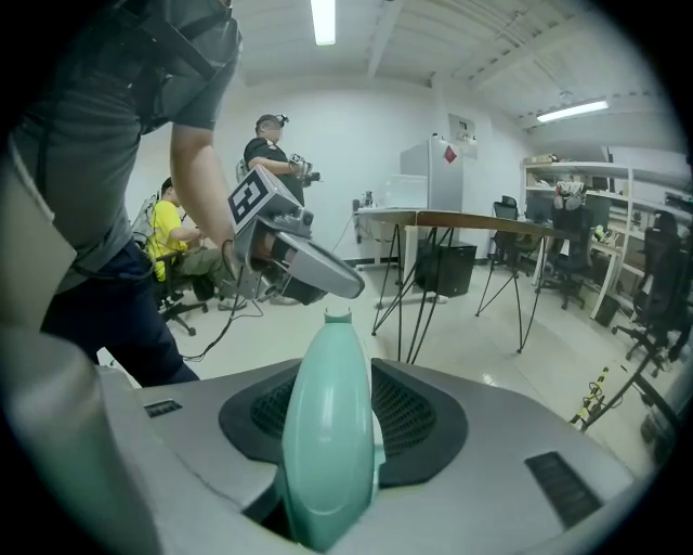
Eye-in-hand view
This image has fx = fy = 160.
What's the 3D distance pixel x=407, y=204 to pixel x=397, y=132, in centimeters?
212.9 cm.

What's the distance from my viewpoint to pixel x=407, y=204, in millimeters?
1731 mm.

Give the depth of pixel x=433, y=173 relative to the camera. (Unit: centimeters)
205.1 cm.

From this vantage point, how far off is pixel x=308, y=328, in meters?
1.710 m.

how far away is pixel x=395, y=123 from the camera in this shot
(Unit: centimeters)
248.0 cm.

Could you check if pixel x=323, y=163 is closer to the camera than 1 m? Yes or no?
No.

